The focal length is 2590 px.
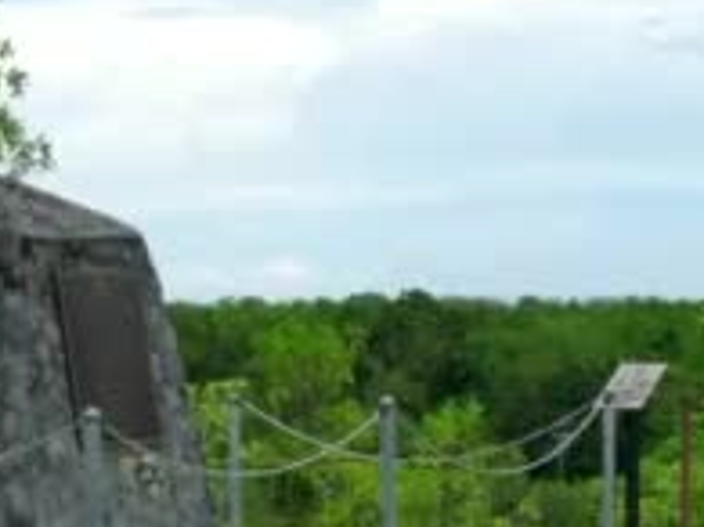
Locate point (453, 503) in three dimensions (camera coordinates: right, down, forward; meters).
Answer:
(0.94, 2.25, 24.35)

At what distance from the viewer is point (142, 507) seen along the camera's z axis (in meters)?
13.7

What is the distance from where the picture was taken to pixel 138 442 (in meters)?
13.8

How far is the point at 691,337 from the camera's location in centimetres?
3409

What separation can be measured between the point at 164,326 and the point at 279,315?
2091 centimetres

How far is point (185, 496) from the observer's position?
14.2m

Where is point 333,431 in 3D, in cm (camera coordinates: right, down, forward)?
(-17, 159, 2448)

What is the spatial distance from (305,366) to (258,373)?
101 inches

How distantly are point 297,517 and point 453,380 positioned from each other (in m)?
11.3

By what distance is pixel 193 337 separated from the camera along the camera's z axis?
35487 millimetres

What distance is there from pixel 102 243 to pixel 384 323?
20281 millimetres

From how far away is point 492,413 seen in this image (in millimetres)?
31238

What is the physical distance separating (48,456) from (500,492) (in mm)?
15434

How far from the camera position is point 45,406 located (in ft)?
42.8

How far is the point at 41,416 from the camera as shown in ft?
42.7

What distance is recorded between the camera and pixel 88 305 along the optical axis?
535 inches

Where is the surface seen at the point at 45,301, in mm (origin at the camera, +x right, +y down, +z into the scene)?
(-1574, 193, 13229)
